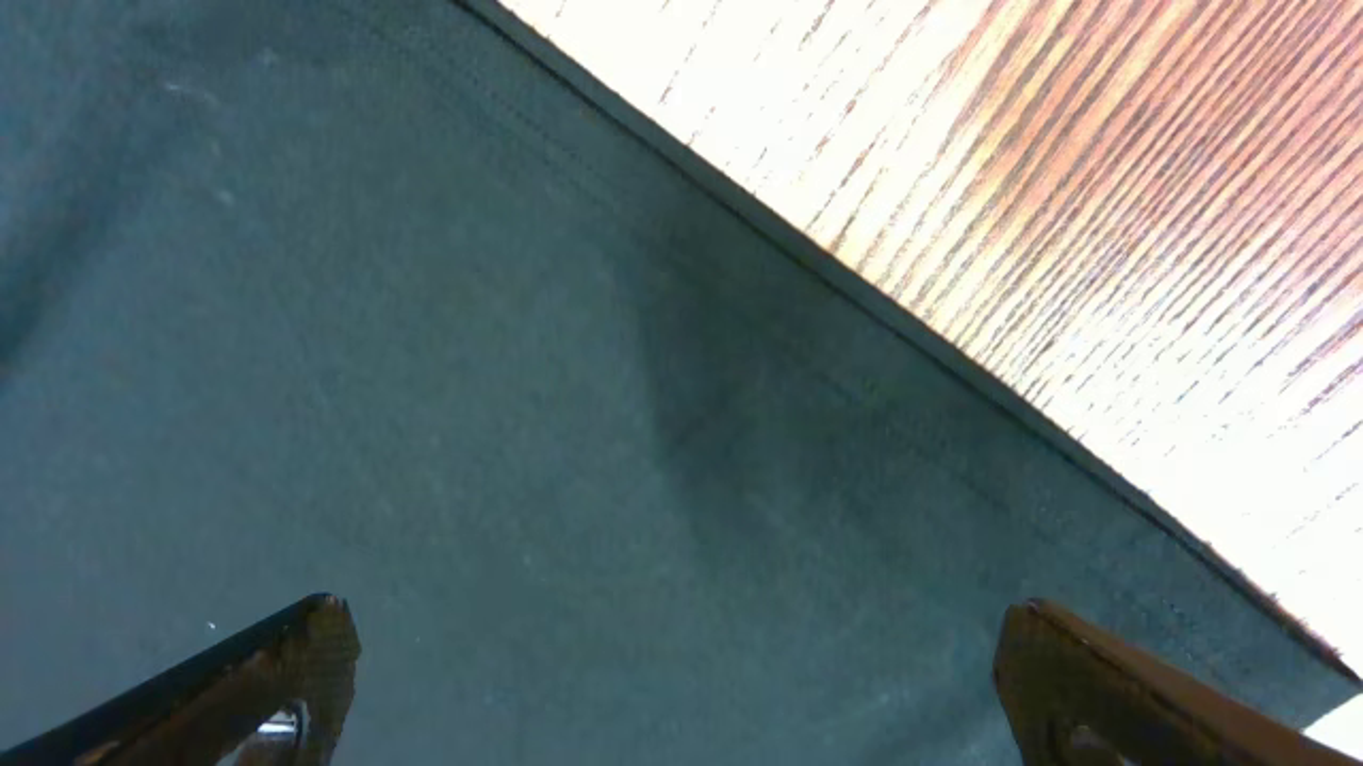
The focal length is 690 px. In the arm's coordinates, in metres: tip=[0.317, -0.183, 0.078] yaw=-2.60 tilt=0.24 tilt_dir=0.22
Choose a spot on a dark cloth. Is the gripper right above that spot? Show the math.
Dark cloth: pixel (471, 384)
Going straight down, the gripper lands at: (755, 404)
Offset right in the image: about -0.080 m
Offset up in the image: about -0.002 m
Image right, in the arm's axes = (cos(yaw), sin(yaw)) = (cos(-2.60), sin(-2.60)) = (-0.857, -0.516)
Image up, in the arm's axes = (-sin(yaw), cos(yaw)) = (0.516, -0.857)
Move = offset right * image right + offset up * image up = -0.080 * (-0.857, -0.516) + (-0.002) * (0.516, -0.857) = (0.068, 0.043) m
Goal = tip + move = (0.317, -0.183) + (0.068, 0.043) = (0.385, -0.140) m
Length of the move = sqrt(0.068^2 + 0.043^2) = 0.080 m
Lined up (within 0.02 m)? 0.080 >= 0.02, so no
